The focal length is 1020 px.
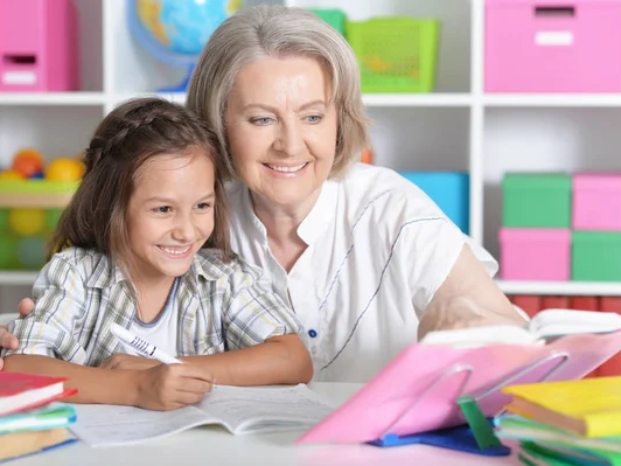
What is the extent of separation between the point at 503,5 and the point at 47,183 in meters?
1.30

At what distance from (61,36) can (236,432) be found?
6.56 feet

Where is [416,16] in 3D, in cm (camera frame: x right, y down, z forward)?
(31, -63, 298)

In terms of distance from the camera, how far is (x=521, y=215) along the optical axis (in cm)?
266

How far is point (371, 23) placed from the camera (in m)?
2.68

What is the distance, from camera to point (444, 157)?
3013 millimetres

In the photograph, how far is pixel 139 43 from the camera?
9.51ft

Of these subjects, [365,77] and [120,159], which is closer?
[120,159]

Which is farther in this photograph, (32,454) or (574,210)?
(574,210)

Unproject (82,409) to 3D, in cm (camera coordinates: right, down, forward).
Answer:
(-28, 21, 122)

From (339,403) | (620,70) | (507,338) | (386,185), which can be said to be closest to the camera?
(507,338)

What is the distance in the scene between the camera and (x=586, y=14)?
2.63 metres

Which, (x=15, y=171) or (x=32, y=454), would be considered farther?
(x=15, y=171)

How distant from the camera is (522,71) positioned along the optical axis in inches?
104

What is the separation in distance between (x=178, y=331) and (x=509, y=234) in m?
1.30

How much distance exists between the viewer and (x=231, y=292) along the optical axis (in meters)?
1.61

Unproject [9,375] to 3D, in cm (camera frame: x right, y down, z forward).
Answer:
(-33, 15, 110)

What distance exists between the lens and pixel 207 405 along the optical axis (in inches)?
47.6

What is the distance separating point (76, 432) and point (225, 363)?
335 millimetres

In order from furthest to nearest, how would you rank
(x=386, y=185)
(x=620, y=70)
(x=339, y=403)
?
(x=620, y=70), (x=386, y=185), (x=339, y=403)

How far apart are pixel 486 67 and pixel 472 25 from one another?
0.38 ft

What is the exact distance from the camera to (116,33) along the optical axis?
9.16 feet

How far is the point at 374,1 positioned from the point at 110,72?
81cm
